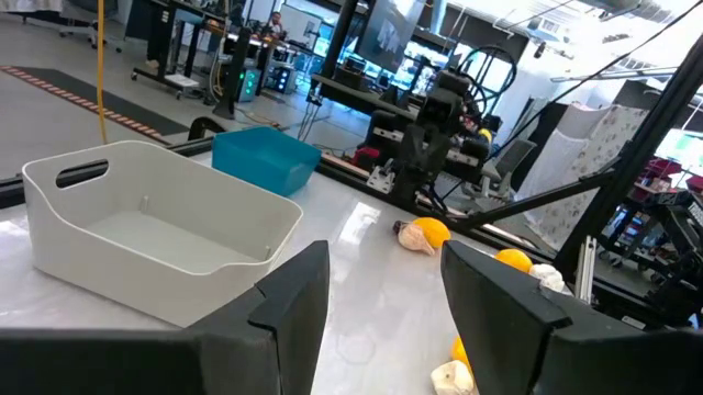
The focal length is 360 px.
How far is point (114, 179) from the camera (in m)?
0.353
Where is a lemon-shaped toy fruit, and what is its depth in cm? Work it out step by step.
Position in the image: (516, 254)
Edges: (501, 251), (531, 266)
Size in pixels = sqrt((531 - 501)^2 + (266 - 251)^2) = 34 px
Actual size: about 5.3 cm
Distance = focal length * actual size / size in pixels = 360 * 5.3 / 34 = 56.1 cm
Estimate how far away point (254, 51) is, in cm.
347.5
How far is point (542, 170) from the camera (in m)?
3.601
